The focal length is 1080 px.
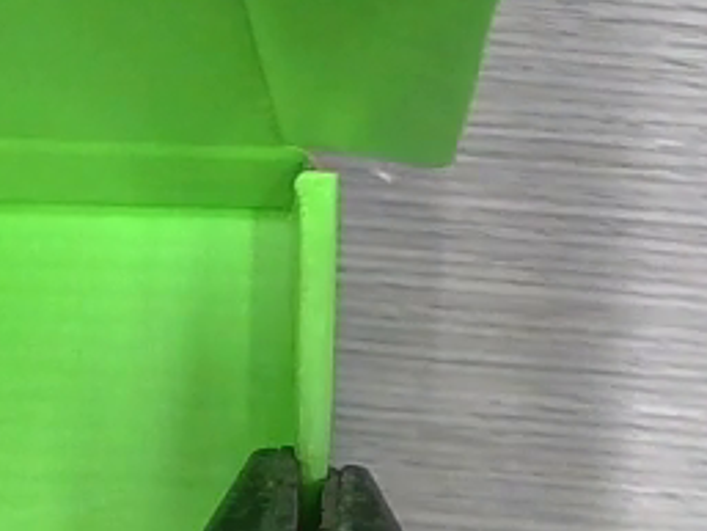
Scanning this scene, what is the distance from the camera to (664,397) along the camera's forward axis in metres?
0.171

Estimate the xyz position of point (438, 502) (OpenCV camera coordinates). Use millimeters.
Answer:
(13, 37, 168)

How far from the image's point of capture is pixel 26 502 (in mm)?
162

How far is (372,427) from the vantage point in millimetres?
169

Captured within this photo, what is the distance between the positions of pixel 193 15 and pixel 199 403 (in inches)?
2.76

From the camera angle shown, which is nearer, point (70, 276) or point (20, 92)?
point (20, 92)

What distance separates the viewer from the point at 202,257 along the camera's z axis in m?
0.165

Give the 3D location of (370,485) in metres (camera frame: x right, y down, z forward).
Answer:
(0.002, 0.027, 0.132)

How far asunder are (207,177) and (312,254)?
21mm

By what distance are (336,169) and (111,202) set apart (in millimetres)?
36

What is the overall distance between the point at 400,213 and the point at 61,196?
2.07 inches

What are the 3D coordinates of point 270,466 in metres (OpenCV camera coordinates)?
(-0.011, 0.026, 0.138)

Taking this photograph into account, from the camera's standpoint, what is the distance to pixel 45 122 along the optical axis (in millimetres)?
136

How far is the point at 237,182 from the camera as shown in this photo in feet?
0.506

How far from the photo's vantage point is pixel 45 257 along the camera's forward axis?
0.543 ft

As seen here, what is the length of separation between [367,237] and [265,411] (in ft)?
0.107

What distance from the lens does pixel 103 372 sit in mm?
164

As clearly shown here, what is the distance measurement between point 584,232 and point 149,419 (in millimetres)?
75

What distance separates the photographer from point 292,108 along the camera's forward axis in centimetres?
13.1

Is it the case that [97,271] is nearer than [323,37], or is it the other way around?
[323,37]
